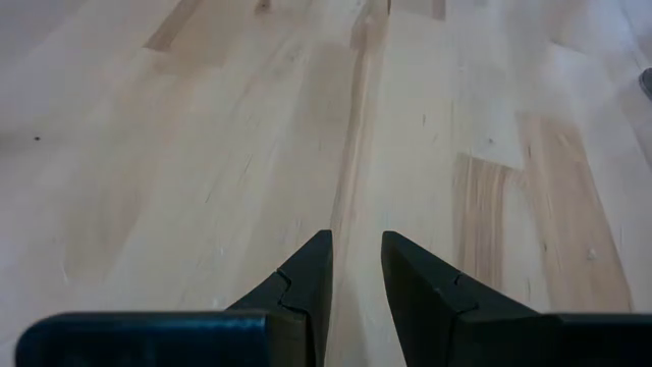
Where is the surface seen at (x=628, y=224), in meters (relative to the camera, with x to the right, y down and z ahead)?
(0.109, 0.014, 0.119)

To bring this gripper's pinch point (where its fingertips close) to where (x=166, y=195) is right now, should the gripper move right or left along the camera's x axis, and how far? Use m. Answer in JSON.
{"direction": "left", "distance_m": 0.061}

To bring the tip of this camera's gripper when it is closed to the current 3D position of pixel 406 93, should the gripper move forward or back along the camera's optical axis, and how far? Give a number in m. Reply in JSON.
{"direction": "forward", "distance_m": 0.036}

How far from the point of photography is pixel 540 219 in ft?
0.376

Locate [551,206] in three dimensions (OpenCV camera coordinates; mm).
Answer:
(81, 7, 119)

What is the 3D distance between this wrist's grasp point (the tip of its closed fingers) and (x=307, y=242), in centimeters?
2.2

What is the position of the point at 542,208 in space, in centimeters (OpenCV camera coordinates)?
(7.7, 0.8, 11.8)

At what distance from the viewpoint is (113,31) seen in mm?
139

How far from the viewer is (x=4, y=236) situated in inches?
3.65

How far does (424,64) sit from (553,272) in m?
0.108

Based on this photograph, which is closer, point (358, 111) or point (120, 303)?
point (120, 303)

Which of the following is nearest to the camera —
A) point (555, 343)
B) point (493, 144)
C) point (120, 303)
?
point (555, 343)

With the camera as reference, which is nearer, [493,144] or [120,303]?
[120,303]

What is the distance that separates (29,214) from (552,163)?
0.182 m

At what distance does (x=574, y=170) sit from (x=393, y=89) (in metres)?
0.080

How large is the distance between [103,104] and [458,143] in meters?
0.134

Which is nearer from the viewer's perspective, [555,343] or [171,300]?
[555,343]

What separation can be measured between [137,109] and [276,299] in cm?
9.5

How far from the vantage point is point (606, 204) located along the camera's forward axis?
0.123m

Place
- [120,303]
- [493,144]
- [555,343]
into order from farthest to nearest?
[493,144], [120,303], [555,343]

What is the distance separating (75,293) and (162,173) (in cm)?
4.0

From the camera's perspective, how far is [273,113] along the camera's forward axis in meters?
0.126

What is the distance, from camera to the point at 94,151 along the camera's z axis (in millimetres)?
108

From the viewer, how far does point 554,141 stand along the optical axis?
5.46 inches

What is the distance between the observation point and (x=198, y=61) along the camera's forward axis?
136 mm

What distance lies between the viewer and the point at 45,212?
3.81 inches

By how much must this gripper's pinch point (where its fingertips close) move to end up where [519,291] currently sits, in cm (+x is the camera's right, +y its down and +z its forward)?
(4.7, 1.2, -1.1)
